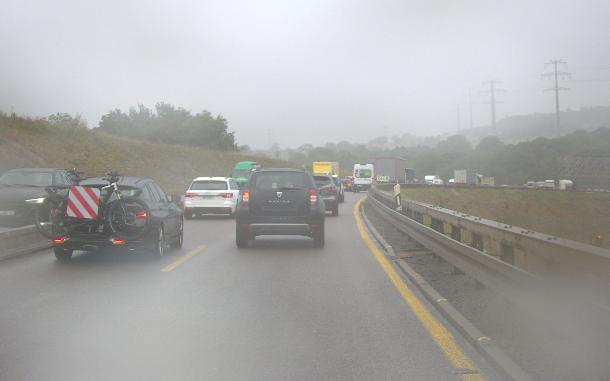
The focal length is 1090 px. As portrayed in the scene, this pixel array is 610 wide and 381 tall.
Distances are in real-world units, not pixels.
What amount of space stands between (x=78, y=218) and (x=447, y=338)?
8.49 meters

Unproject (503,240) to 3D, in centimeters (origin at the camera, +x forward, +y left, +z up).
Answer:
(1121, -207, -55)

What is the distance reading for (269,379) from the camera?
8127 millimetres

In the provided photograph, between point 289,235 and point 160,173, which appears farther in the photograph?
point 289,235

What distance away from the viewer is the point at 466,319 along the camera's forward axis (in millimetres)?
10961

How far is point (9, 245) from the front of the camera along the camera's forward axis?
16.7 metres

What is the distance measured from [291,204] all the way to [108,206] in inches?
192

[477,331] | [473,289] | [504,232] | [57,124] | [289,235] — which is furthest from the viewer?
[289,235]

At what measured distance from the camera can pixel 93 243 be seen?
17.0m

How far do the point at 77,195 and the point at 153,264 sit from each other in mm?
1590

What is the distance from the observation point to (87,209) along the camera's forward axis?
1701cm

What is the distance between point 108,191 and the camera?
56.0ft

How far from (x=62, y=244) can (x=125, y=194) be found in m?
1.22

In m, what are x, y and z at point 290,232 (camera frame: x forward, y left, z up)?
(21.15, 0.23, -0.89)

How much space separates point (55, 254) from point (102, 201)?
1.08 meters

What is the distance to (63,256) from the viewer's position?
16885 mm

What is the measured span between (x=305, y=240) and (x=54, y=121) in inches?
243

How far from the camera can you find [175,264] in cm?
1716

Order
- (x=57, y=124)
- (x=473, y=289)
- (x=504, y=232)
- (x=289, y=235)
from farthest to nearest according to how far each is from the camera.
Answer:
(x=289, y=235)
(x=57, y=124)
(x=473, y=289)
(x=504, y=232)

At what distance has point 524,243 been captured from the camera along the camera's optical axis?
1009 centimetres

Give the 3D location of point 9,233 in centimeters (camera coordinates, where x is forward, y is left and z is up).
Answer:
(1669, 451, -71)

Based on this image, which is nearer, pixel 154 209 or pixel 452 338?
pixel 452 338
